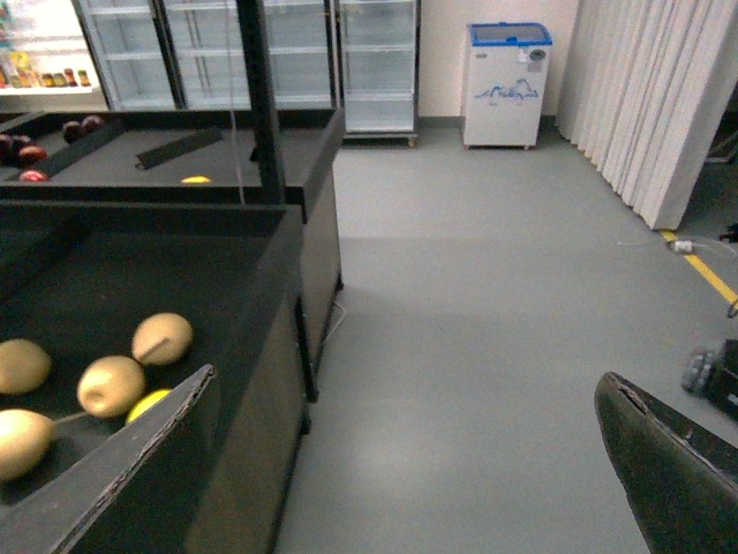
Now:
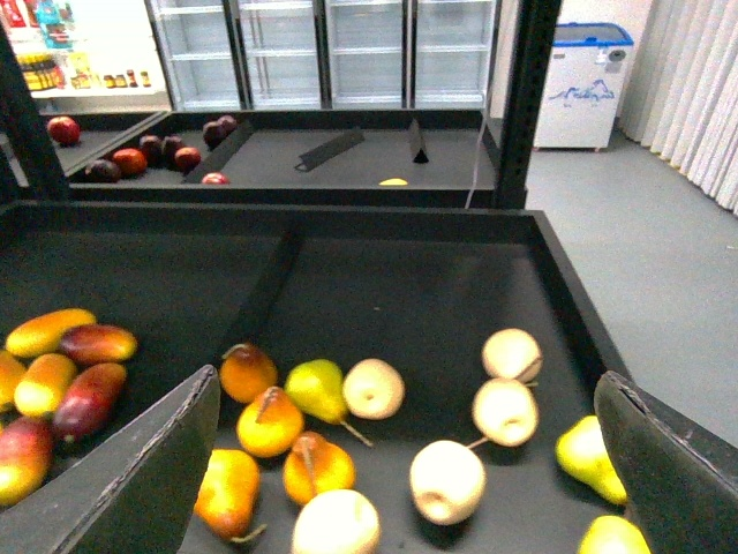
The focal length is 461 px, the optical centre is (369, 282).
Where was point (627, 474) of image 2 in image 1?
on the gripper
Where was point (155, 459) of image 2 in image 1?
on the gripper
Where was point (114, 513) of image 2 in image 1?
on the gripper
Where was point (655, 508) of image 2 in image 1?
on the gripper
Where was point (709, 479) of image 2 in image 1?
on the gripper
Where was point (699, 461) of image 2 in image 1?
on the gripper
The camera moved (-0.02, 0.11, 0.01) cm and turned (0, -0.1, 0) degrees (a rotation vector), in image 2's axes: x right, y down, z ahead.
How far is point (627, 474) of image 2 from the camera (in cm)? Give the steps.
In image 1: it moves with the camera, so can't triangulate
Depth by eye ≈ 8.8 cm
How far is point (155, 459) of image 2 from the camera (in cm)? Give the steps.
In image 1: it moves with the camera, so can't triangulate
Depth by eye ≈ 7.4 cm
